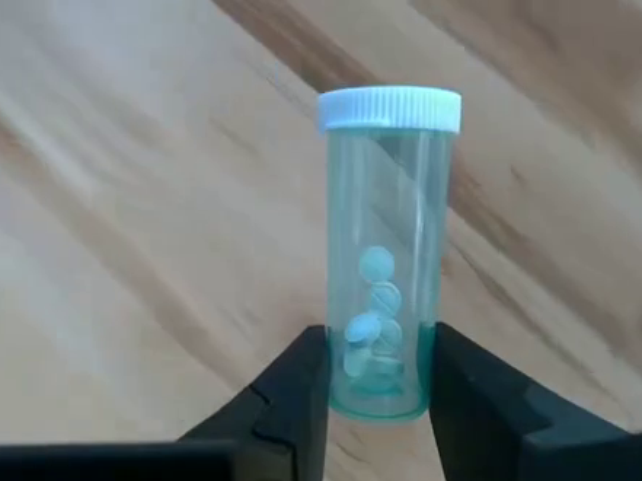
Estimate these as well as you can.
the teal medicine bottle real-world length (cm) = 6
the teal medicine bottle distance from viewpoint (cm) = 9
